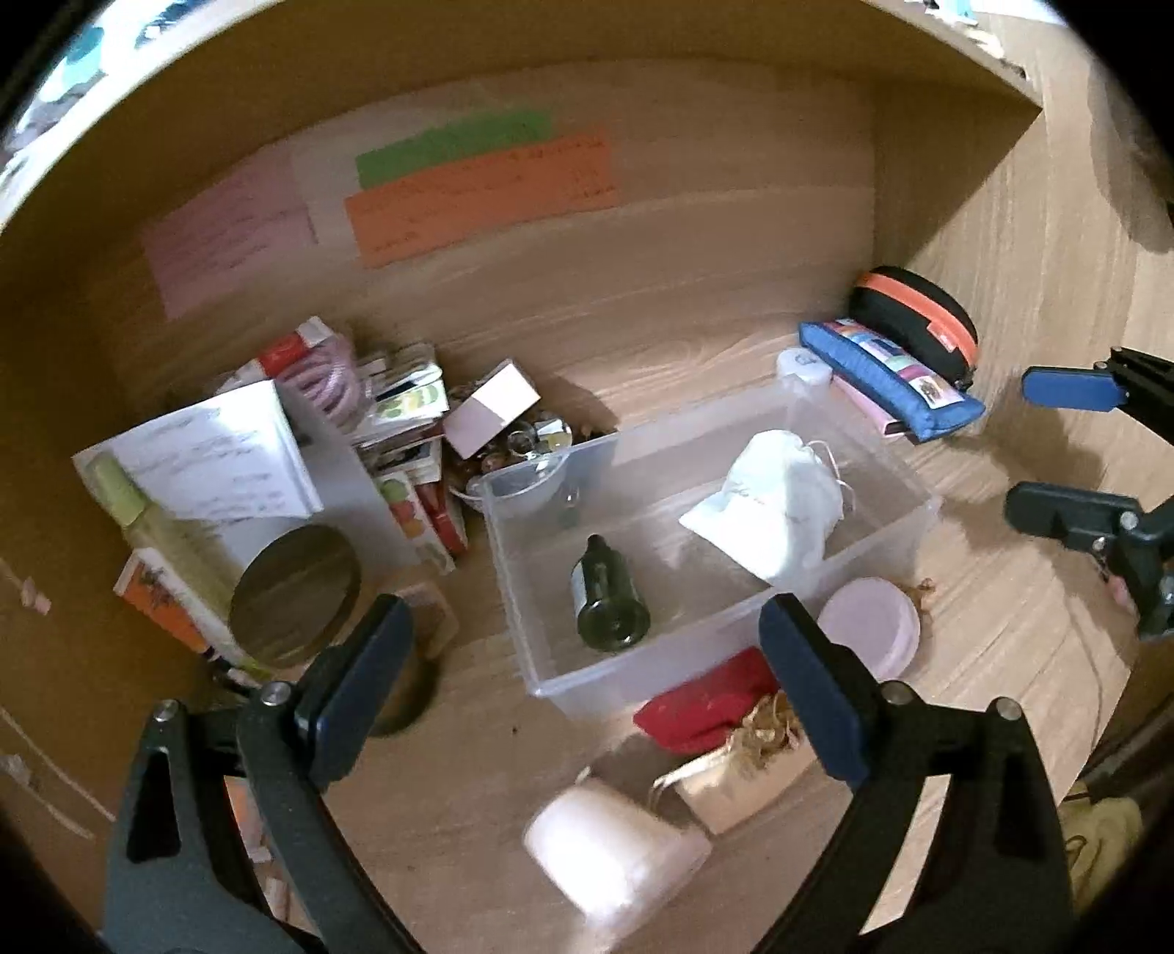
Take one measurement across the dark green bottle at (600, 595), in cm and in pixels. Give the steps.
Actual size ≈ 3.6 cm
Edge pixels: (575, 607), (631, 581)
Size in pixels = √((631 - 575)² + (607 - 581)²) = 62 px
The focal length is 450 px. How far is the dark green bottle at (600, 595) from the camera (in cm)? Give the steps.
Depth = focal length · actual size / size in pixels = 450 · 3.6 / 62 = 26.1 cm
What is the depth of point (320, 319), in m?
0.267
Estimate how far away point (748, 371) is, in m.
0.464
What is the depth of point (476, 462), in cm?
33.3
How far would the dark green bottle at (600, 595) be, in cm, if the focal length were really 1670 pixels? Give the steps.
Depth = focal length · actual size / size in pixels = 1670 · 3.6 / 62 = 97.0 cm
